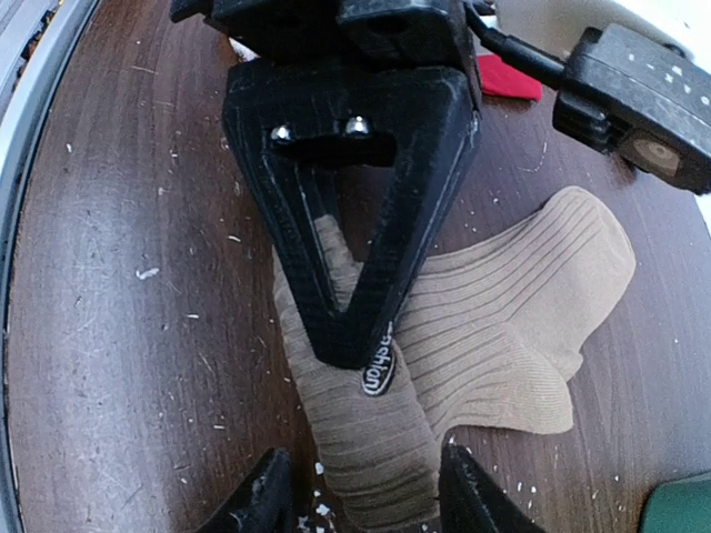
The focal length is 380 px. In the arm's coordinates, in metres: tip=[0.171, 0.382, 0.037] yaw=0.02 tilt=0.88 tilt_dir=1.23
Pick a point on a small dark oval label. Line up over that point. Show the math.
Small dark oval label: pixel (379, 372)
Spot straight below the gripper: (355, 463)
Error right in the picture ≈ 0.006 m
Error up in the picture ≈ 0.027 m
Picture right, in the arm's axes = (cos(yaw), sin(yaw)) = (cos(0.02), sin(0.02)) = (1.000, 0.020)
Picture up, in the arm's axes = (-sin(yaw), cos(yaw)) = (-0.020, 1.000)
Move = error right × picture right + error up × picture up = 0.006 × (1.000, 0.020) + 0.027 × (-0.020, 1.000) = (0.005, 0.027) m
Goal = tip + move = (0.171, 0.382) + (0.005, 0.027) = (0.176, 0.409) m
Length of the move = √(0.005² + 0.027²) = 0.027 m
Lined up to begin with (within 0.02 m)? 0.027 ≥ 0.02, so no
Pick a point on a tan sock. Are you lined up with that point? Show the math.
Tan sock: pixel (500, 315)
Spot straight below the gripper: (355, 463)
Error right in the picture ≈ 0.076 m
Error up in the picture ≈ 0.054 m
Picture right, in the arm's axes = (cos(yaw), sin(yaw)) = (cos(0.02), sin(0.02)) = (1.000, 0.020)
Picture up, in the arm's axes = (-sin(yaw), cos(yaw)) = (-0.020, 1.000)
Move = error right × picture right + error up × picture up = 0.076 × (1.000, 0.020) + 0.054 × (-0.020, 1.000) = (0.075, 0.056) m
Goal = tip + move = (0.171, 0.382) + (0.075, 0.056) = (0.246, 0.438) m
Length of the move = √(0.075² + 0.056²) = 0.094 m
Lined up (within 0.02 m)? 0.094 ≥ 0.02, so no
